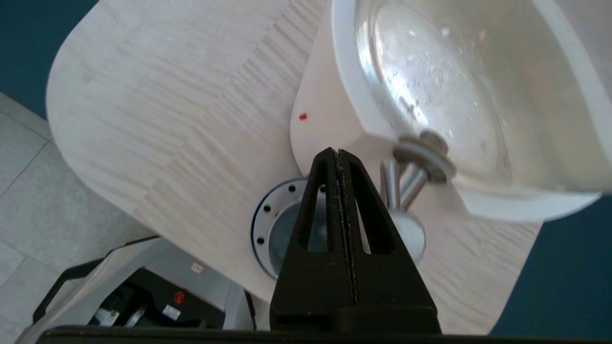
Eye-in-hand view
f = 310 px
direct distance the spot at (x=215, y=83)–the spot at (x=34, y=136) (metres):
1.11
direct distance the spot at (x=561, y=234)–the spot at (x=524, y=329) (metres):
0.25
direct distance the spot at (x=169, y=107)–the spot at (x=95, y=251) (metres):
0.98
estimated depth of the spot at (x=215, y=83) (metres):
0.39
camera depth of the spot at (x=561, y=234) (metres):
0.76
estimated depth of the spot at (x=169, y=107) (metres):
0.38
which farther the spot at (x=524, y=329) or the spot at (x=129, y=295):
spot at (x=129, y=295)
camera range to the spot at (x=34, y=136) (metres):
1.09
